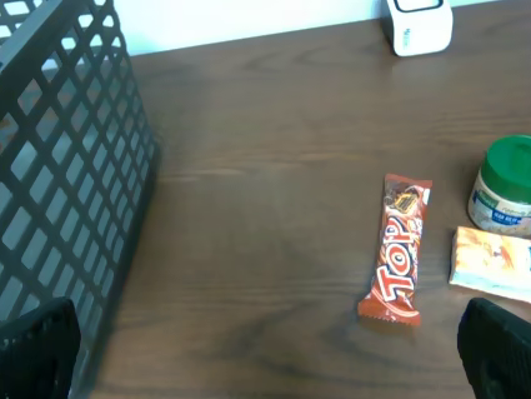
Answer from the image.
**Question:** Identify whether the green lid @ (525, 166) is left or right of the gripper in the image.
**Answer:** Right

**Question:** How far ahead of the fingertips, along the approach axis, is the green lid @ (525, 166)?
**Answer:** Approx. 25.6 centimeters

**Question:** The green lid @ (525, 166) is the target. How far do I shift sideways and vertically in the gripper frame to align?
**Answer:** Right: 23.2 centimeters, then down: 7.9 centimeters

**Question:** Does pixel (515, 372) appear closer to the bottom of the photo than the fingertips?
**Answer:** Yes

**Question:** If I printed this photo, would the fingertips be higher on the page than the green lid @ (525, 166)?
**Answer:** No

